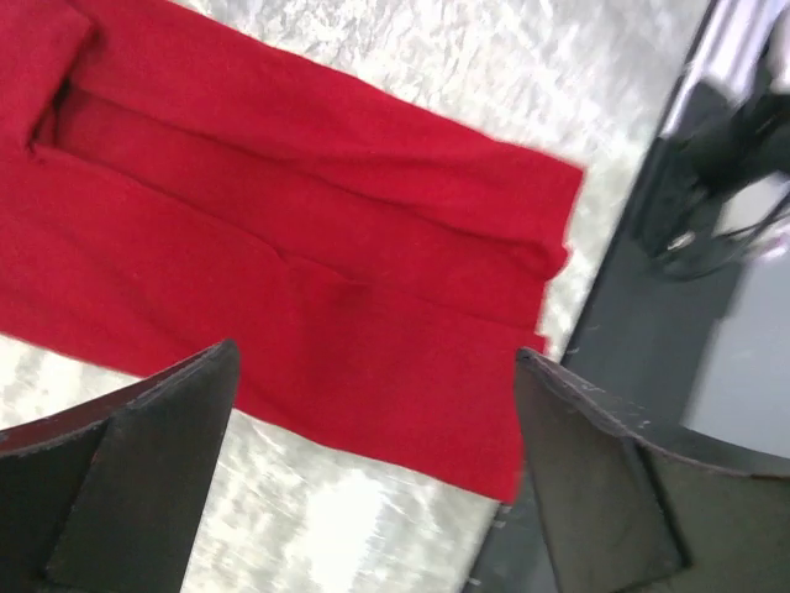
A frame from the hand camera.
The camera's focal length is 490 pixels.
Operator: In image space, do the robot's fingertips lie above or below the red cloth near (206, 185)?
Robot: below
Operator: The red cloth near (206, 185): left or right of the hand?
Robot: left
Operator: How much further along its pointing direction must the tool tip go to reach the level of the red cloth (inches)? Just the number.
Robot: 7.6
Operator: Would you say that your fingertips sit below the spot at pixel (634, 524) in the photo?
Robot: no
